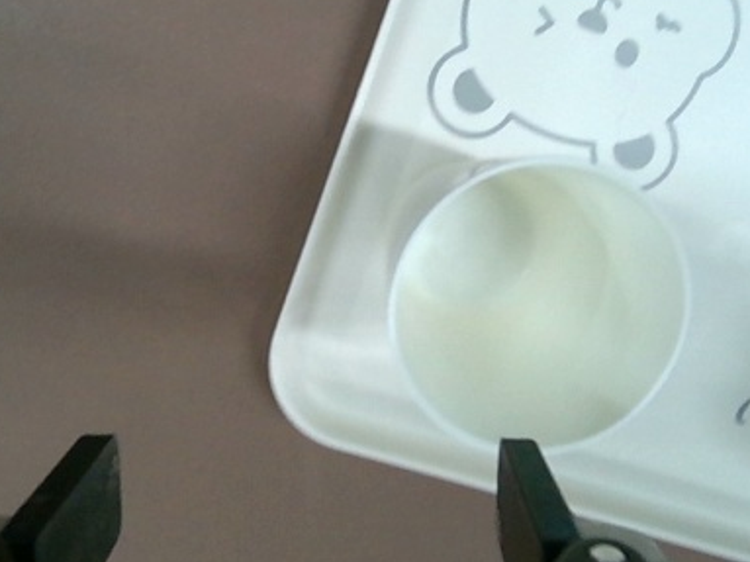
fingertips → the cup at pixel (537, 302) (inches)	5.3
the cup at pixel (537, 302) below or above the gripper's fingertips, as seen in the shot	above
